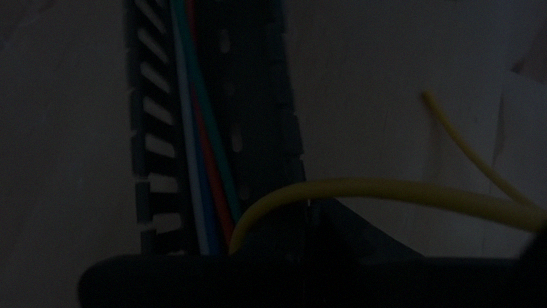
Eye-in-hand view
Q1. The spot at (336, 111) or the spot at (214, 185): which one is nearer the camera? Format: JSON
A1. {"estimate": "spot at (214, 185)"}

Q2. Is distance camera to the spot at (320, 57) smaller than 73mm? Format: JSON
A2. {"estimate": false}

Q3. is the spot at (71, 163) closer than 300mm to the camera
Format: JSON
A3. {"estimate": true}

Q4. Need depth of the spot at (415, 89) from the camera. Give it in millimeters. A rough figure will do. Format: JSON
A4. {"estimate_mm": 165}

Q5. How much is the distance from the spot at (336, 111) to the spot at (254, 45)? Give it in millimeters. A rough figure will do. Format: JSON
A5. {"estimate_mm": 56}

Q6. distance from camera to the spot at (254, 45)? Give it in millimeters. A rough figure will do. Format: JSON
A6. {"estimate_mm": 138}

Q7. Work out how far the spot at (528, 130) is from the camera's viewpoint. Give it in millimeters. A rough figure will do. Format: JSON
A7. {"estimate_mm": 176}

